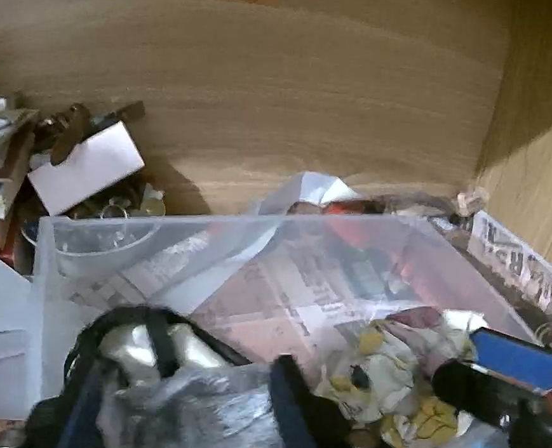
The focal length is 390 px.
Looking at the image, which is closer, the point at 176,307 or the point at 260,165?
the point at 176,307

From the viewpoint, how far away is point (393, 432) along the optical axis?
16.4 cm

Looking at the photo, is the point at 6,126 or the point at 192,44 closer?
the point at 6,126

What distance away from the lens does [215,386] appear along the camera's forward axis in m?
0.140

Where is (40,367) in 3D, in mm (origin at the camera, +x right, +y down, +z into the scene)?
(-74, 46, 102)

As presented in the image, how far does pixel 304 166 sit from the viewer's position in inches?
15.12

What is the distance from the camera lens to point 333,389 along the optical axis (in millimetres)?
174

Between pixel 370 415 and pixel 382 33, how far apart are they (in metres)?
0.322

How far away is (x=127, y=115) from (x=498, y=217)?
1.454 ft

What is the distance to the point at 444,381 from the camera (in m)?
0.148

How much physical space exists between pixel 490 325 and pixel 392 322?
0.295 ft

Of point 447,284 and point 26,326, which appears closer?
point 26,326

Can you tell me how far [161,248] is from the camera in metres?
0.207

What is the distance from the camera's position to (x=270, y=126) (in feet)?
1.138

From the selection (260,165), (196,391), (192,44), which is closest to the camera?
(196,391)

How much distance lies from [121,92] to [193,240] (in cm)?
14.9

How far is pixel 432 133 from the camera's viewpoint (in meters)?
0.423

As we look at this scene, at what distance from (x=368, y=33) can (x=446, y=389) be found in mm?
305

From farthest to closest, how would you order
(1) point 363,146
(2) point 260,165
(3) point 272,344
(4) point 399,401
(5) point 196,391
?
(1) point 363,146 → (2) point 260,165 → (3) point 272,344 → (4) point 399,401 → (5) point 196,391

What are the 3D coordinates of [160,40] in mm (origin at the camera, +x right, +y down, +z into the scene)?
(-81, -144, 268)

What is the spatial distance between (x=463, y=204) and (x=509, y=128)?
0.119 metres

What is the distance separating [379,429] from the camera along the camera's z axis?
164 mm

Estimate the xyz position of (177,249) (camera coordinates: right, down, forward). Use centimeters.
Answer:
(-5.5, 1.4, 21.4)
